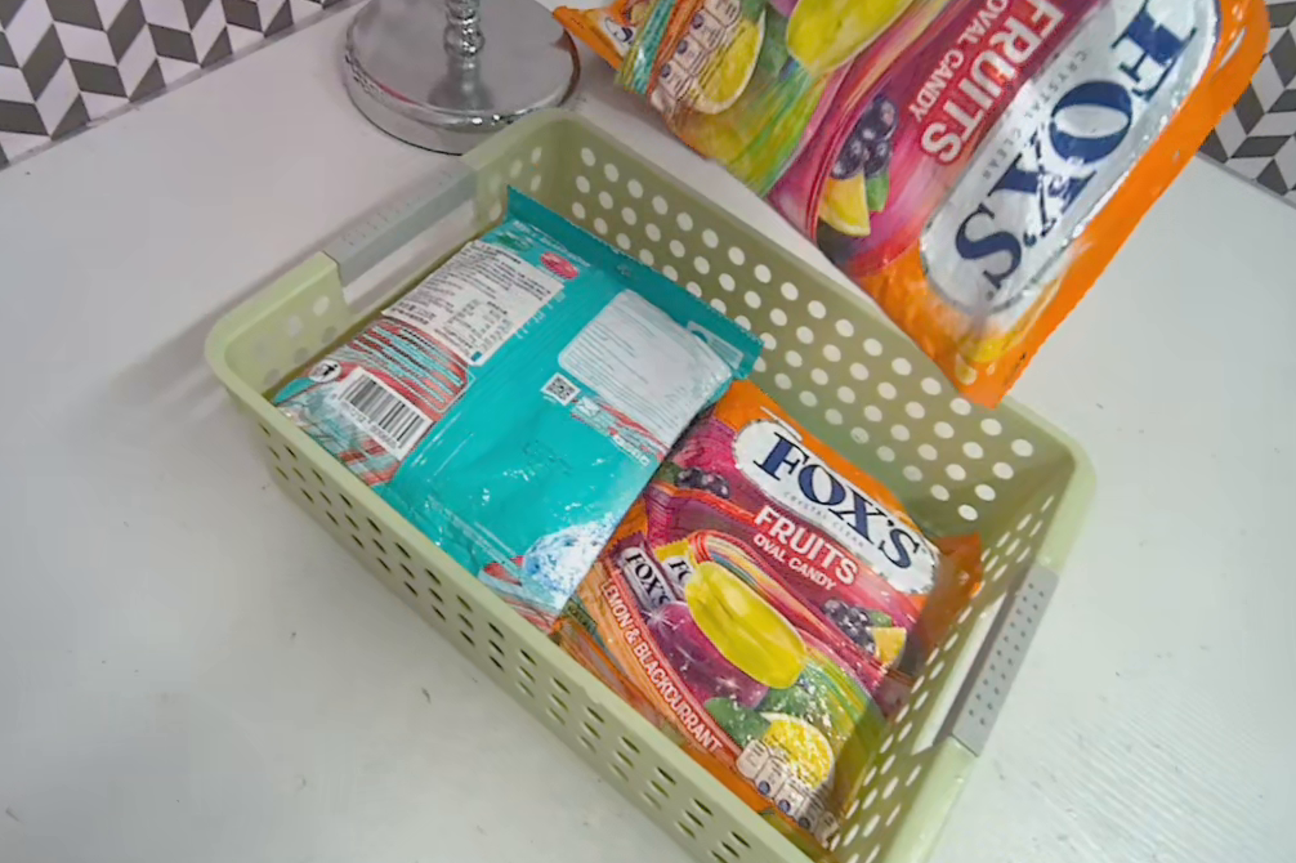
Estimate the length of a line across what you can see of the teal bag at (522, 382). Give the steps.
True span ≈ 12.6 cm
Edges: (408, 290), (647, 482)
Span in the image = sqrt((647 - 408)^2 + (482 - 290)^2) = 307 px
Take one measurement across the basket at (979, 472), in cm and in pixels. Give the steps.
True span ≈ 29.9 cm
Edges: (382, 207), (982, 738)
Span in the image = sqrt((982 - 382)^2 + (738 - 207)^2) = 801 px
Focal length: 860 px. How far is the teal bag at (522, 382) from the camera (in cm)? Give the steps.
Distance from the camera = focal length * true span / span in the image = 860 * 12.6 / 307 = 35.3 cm
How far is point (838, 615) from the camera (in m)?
0.350
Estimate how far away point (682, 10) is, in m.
0.301
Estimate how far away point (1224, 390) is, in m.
0.494
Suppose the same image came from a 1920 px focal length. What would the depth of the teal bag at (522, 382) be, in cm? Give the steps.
Distance from the camera = focal length * true span / span in the image = 1920 * 12.6 / 307 = 78.8 cm
